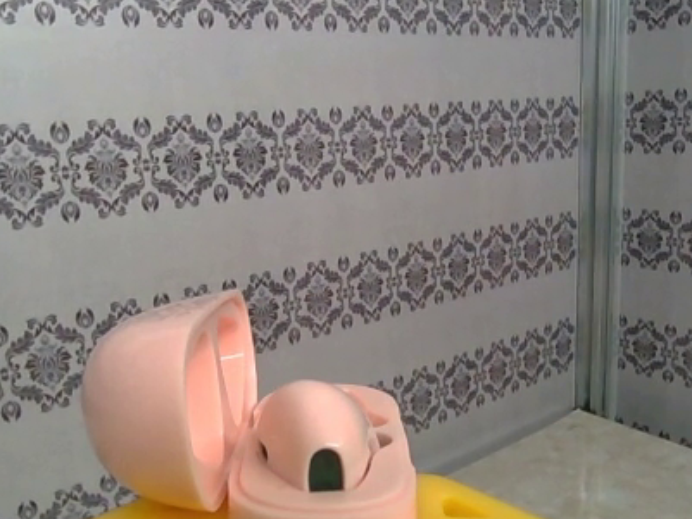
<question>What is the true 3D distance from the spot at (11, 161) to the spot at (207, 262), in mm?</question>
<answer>That's roughly 166mm.</answer>
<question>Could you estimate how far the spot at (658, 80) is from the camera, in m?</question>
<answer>The camera is 0.758m from the spot at (658, 80).</answer>
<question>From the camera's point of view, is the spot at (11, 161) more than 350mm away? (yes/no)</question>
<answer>Yes.</answer>
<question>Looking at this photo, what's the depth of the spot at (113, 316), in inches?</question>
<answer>Approximately 19.8in.</answer>
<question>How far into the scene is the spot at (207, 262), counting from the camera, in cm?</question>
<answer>54.6cm from the camera.</answer>
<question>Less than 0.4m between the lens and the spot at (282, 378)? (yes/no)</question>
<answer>No.</answer>
